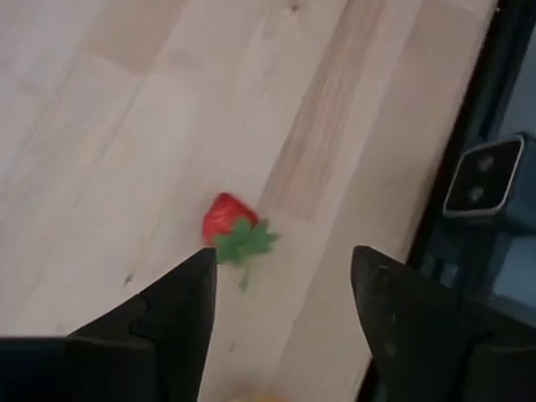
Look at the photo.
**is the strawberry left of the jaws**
yep

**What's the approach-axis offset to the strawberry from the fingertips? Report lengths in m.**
about 0.065 metres

